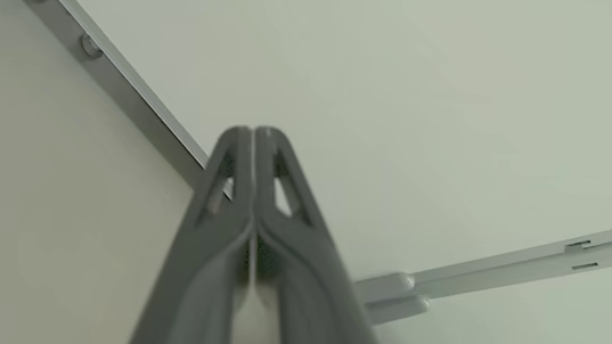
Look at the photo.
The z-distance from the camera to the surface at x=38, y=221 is 581 millimetres.
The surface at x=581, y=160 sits 723 millimetres from the camera.
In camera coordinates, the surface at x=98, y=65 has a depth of 733 millimetres.
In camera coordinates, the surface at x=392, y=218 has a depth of 825 millimetres.
